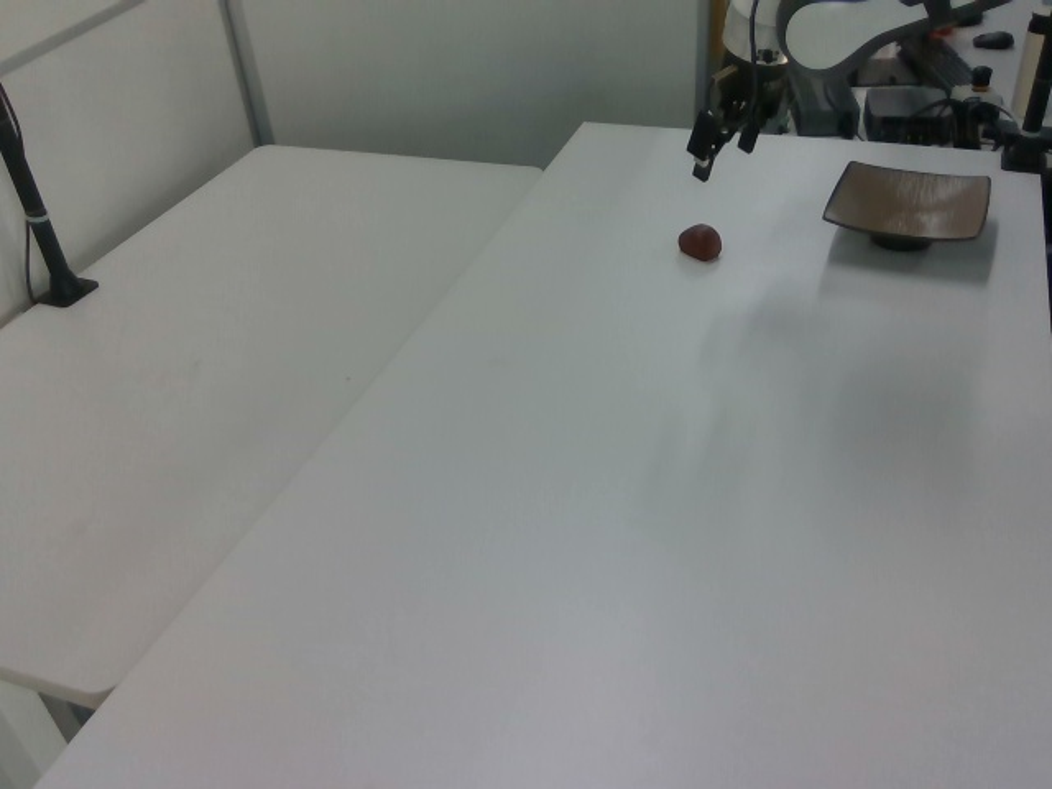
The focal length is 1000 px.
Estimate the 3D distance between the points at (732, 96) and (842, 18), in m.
0.228
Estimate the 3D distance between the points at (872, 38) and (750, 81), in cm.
20.7
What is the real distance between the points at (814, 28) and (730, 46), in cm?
17.6
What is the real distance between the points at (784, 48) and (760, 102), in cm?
16.7
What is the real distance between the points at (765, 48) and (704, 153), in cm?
14.3
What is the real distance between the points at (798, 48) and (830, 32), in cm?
3.7
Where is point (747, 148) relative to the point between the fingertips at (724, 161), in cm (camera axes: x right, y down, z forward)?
3.3, -2.1, 1.7
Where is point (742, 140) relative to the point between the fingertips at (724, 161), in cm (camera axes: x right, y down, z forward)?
2.7, -3.2, 1.6
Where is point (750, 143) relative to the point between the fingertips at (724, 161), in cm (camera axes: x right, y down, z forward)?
3.6, -2.6, 0.8
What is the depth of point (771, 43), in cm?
111.4
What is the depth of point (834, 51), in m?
0.985
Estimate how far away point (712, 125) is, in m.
1.188
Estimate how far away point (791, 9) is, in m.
0.994
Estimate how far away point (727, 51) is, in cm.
117.1
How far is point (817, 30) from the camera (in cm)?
97.9
